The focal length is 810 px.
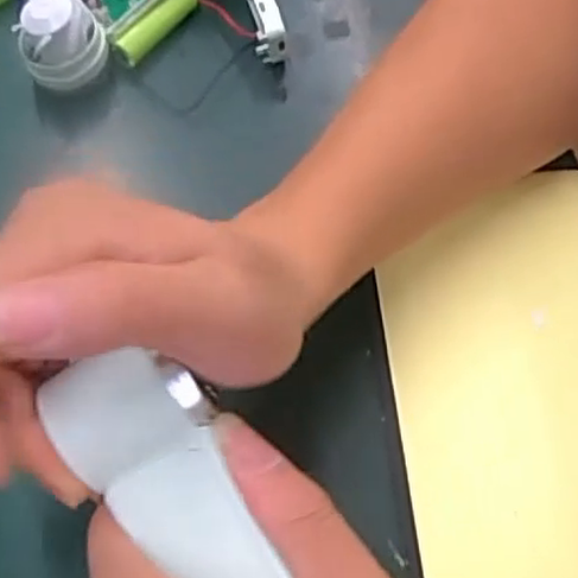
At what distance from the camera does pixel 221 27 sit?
1.352 feet

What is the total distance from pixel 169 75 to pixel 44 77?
0.06m

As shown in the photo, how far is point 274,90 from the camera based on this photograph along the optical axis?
1.322ft

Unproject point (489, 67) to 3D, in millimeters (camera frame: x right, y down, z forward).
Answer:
(74, -82, 315)

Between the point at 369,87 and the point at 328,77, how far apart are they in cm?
9.2

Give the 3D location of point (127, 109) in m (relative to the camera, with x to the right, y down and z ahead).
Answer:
(-0.079, -0.087, 0.400)

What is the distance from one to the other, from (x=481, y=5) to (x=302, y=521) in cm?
21.5

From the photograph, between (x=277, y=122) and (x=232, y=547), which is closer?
(x=232, y=547)

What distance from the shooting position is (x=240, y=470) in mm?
223

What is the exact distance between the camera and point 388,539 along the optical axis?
1.014ft

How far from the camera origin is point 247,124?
399 mm

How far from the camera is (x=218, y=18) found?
0.41 meters

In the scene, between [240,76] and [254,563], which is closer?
[254,563]

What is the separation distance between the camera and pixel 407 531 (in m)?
0.31

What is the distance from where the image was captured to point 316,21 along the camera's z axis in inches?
16.57

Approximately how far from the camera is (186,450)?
229 mm

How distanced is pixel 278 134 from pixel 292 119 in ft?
0.03

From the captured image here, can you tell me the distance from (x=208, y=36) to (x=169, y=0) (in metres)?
0.03

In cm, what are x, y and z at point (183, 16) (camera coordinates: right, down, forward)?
(-5.3, -13.5, 41.2)
